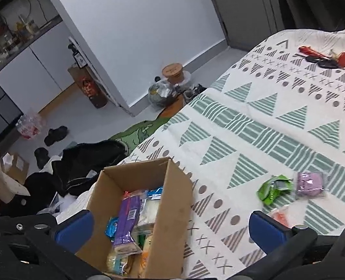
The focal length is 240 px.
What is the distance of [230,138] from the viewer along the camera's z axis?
19.76 inches

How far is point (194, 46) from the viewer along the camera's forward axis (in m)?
1.65

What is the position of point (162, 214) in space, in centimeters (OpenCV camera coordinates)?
(-1.4, 10.5, 33.1)

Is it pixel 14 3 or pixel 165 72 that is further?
pixel 14 3

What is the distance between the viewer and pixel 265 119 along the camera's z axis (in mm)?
490

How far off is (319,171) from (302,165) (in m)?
0.05

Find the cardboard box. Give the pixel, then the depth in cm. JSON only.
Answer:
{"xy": [138, 215], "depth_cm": 41.1}

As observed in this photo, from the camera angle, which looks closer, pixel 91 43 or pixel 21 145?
pixel 91 43

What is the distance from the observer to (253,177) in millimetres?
416

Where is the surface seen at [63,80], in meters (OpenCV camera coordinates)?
(-1.177, -0.650, 2.377)

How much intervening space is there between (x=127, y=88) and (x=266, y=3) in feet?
3.39

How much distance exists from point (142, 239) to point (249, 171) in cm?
22.5

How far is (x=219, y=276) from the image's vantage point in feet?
1.03

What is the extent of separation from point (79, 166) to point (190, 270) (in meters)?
0.89

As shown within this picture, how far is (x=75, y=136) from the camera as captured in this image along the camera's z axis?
1.78 meters

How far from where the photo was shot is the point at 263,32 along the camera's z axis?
1.40 metres

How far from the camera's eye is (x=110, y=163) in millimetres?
1139

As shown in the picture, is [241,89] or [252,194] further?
[241,89]
